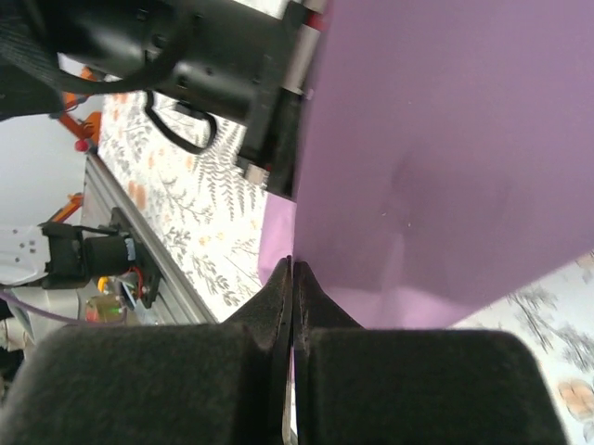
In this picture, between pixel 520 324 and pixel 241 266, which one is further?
pixel 241 266

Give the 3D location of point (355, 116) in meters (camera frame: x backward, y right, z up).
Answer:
(-0.186, 0.029, 0.053)

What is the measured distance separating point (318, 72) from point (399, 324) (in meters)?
0.145

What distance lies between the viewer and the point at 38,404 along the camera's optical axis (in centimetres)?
3.0

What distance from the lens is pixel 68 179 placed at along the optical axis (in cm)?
76.6

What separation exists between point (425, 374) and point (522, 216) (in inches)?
6.98

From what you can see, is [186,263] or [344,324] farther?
[186,263]

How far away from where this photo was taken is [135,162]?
560 millimetres

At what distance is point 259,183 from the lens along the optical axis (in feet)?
0.581

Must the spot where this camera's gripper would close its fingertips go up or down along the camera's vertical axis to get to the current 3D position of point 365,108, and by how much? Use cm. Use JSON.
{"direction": "up", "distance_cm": 7.7}

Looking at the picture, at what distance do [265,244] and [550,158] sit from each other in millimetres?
222

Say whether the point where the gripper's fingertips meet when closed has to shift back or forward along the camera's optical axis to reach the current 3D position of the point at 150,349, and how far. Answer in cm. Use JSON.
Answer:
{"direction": "back", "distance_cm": 11.6}

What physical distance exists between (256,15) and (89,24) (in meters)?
0.075

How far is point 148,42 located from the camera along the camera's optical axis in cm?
16.4

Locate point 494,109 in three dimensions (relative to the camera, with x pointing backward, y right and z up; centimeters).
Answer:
(-18.1, 9.8, 5.6)

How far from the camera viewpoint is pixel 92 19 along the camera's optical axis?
161 mm

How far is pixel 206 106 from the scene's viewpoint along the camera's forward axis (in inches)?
7.33

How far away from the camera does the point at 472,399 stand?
0.099 ft

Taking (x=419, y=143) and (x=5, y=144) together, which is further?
(x=5, y=144)

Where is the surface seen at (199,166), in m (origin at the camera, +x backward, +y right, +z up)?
(-0.417, -0.114, 0.063)

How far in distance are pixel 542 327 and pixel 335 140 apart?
0.453 feet

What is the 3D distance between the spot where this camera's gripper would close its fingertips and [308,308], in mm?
57

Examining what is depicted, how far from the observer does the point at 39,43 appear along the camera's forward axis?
15.1 centimetres

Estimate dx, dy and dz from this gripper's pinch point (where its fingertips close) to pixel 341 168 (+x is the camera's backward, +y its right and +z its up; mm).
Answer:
(-41, 24, 47)

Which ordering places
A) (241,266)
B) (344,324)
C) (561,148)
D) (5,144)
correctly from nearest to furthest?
(344,324) < (561,148) < (241,266) < (5,144)

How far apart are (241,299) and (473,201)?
24.7 cm

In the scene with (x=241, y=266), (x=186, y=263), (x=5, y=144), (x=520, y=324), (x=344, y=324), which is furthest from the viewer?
(x=5, y=144)
